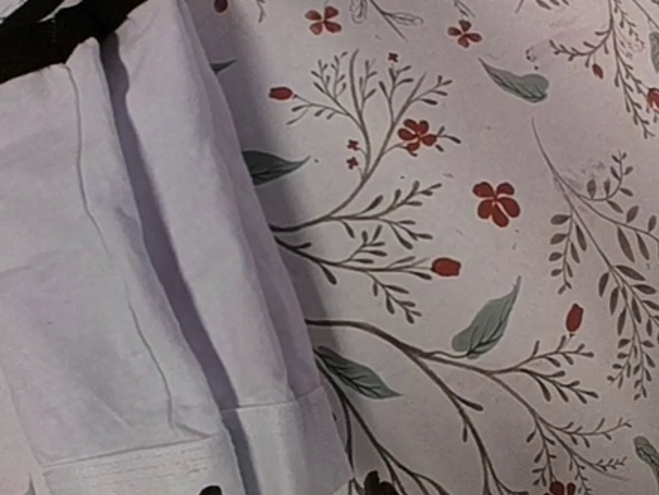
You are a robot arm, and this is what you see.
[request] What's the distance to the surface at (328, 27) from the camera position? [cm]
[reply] About 18.1 cm.
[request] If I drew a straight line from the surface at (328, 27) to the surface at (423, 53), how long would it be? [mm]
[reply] I get 37 mm.
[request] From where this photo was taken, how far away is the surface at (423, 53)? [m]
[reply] Roughly 0.179 m.
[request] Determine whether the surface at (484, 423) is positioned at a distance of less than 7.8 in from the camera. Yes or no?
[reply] Yes.
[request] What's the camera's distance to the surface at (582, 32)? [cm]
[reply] Roughly 18.3 cm.
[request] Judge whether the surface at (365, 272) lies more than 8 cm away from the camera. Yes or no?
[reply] Yes.
